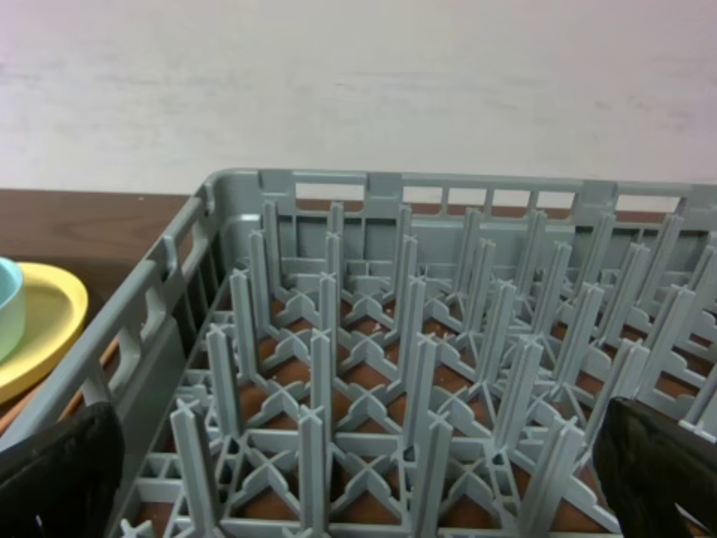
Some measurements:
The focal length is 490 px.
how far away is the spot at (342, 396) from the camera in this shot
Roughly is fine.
13 in
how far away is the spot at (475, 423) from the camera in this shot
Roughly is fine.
12 in
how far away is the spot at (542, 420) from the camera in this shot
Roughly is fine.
12 in
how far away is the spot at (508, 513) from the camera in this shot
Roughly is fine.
10 in
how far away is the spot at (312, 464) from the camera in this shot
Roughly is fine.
8 in
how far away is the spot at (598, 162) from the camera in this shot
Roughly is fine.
23 in
